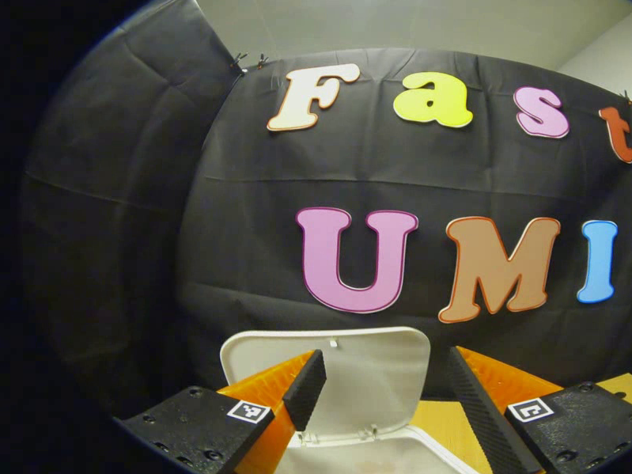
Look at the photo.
is the raised lid at column 358, row 378 more distant from the lens than the spot at pixel column 578, row 256
no

For this image, determine the depth of the spot at pixel column 234, row 86. (Unit: centimetres)
76.2

What's the depth of the spot at pixel column 387, row 201 in this frame? (Unit: centimetres)
54.0

distance from the spot at pixel column 365, row 237 to the spot at pixel column 400, row 275? (Unit: centimetres)
12.8

what depth is the spot at pixel column 266, row 252 at
(Unit: centimetres)
65.3

What's the z-distance of the spot at pixel column 337, row 266 from the camera? (Unit: centimetres)
57.8

